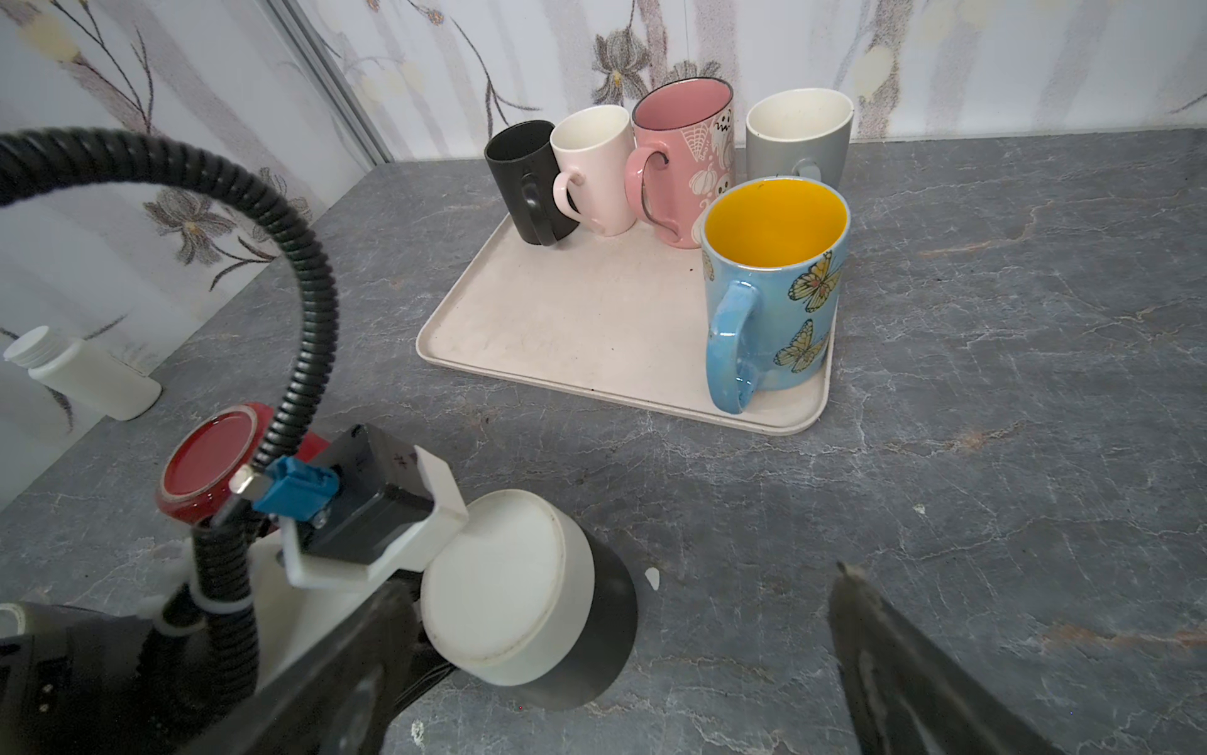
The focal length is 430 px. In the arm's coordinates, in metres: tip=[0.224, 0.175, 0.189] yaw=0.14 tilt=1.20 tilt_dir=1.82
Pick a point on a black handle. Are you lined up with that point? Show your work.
Black handle: at (530, 192)
Where the gripper would land if lowered straight down: (703, 695)
Error right in the picture ≈ -0.110 m
Error up in the picture ≈ 0.371 m
Picture right, in the arm's axes = (cos(yaw), sin(yaw)) = (cos(0.14), sin(0.14)) = (0.990, 0.140)
Picture up, in the arm's axes = (-sin(yaw), cos(yaw)) = (-0.140, 0.990)
Move = error right × picture right + error up × picture up = -0.110 × (0.990, 0.140) + 0.371 × (-0.140, 0.990) = (-0.161, 0.352) m
New position = tip + move = (0.224, 0.175) + (-0.161, 0.352) = (0.063, 0.527) m
Length of the move = √((-0.161)² + 0.352²) = 0.387 m
Lined up (within 0.02 m)? 0.387 ≥ 0.02, so no
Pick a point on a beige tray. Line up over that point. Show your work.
Beige tray: at (580, 316)
Where the gripper would land if lowered straight down: (703, 695)
Error right in the picture ≈ -0.079 m
Error up in the picture ≈ 0.280 m
Picture right, in the arm's axes = (cos(yaw), sin(yaw)) = (cos(0.14), sin(0.14)) = (0.990, 0.140)
Picture up, in the arm's axes = (-sin(yaw), cos(yaw)) = (-0.140, 0.990)
Move = error right × picture right + error up × picture up = -0.079 × (0.990, 0.140) + 0.280 × (-0.140, 0.990) = (-0.117, 0.266) m
New position = tip + move = (0.224, 0.175) + (-0.117, 0.266) = (0.107, 0.441) m
Length of the move = √((-0.117)² + 0.266²) = 0.291 m
Lined up to begin with (within 0.02 m)? 0.291 ≥ 0.02, so no
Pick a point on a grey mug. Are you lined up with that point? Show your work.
Grey mug: at (798, 124)
Where the gripper would land if lowered straight down: (703, 695)
Error right in the picture ≈ 0.140 m
Error up in the picture ≈ 0.360 m
Picture right, in the arm's axes = (cos(yaw), sin(yaw)) = (cos(0.14), sin(0.14)) = (0.990, 0.140)
Picture up, in the arm's axes = (-sin(yaw), cos(yaw)) = (-0.140, 0.990)
Move = error right × picture right + error up × picture up = 0.140 × (0.990, 0.140) + 0.360 × (-0.140, 0.990) = (0.088, 0.376) m
New position = tip + move = (0.224, 0.175) + (0.088, 0.376) = (0.312, 0.551) m
Length of the move = √(0.088² + 0.376²) = 0.386 m
Lined up (within 0.02 m)? 0.386 ≥ 0.02, so no
